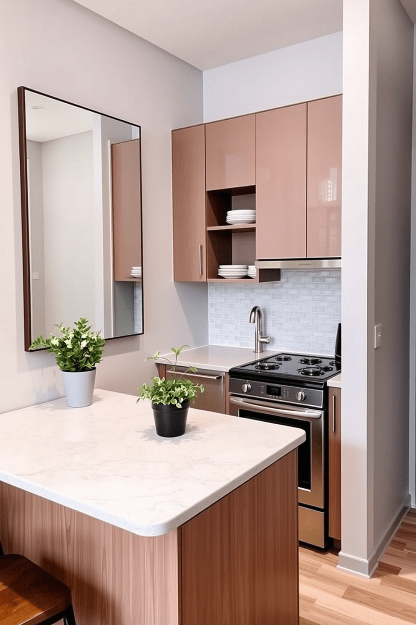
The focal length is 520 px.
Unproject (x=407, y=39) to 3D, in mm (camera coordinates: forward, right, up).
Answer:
(2945, 1135, 1553)

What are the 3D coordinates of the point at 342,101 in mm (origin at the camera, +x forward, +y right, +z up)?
(2420, 631, 986)

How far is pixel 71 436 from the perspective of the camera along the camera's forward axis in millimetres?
1927

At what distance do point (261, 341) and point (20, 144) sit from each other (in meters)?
1.90

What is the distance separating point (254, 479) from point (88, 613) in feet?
2.32

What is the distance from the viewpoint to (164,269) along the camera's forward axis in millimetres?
3348

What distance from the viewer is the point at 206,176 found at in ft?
10.6

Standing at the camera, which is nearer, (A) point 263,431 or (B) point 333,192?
(A) point 263,431

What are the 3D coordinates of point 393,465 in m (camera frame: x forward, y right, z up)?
(2.90, 1.04, -0.85)

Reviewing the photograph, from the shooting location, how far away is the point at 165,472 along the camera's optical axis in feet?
5.08

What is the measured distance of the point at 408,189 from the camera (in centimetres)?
310

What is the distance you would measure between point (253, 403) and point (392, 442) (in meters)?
0.79

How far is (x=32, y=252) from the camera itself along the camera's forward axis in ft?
7.91

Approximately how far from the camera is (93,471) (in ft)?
5.18

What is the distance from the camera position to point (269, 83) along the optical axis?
333 cm

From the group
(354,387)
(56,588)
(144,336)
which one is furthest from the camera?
(144,336)

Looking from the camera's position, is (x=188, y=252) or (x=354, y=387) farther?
(x=188, y=252)

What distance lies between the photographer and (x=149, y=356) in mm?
3164

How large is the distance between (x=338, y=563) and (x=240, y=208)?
2190mm

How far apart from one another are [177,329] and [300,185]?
1.23 meters

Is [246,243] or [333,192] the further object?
[246,243]

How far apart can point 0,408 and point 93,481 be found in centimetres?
100

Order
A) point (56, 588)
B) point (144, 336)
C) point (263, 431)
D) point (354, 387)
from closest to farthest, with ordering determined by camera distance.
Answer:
point (56, 588)
point (263, 431)
point (354, 387)
point (144, 336)
